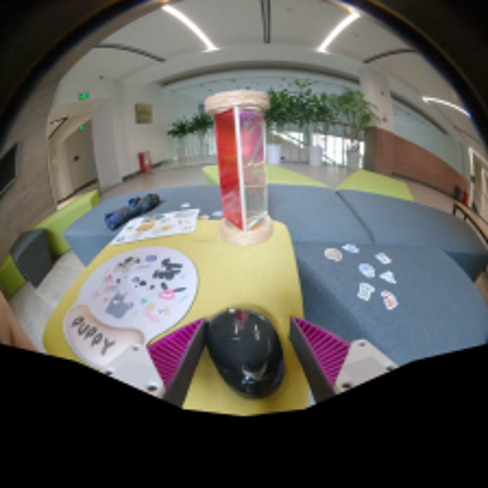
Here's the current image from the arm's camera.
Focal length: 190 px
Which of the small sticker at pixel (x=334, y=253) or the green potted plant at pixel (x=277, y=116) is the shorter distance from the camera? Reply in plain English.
The small sticker sits closer.
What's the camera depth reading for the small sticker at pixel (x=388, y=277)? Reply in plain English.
Roughly 11.5 in from the viewpoint.
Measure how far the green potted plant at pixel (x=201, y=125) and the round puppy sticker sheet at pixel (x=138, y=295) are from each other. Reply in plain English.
Estimated: 243.0 in.
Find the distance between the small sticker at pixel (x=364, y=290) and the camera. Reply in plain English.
Approximately 10.9 in.
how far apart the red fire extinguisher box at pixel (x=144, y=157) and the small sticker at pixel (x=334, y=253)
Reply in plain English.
Around 214.5 in.
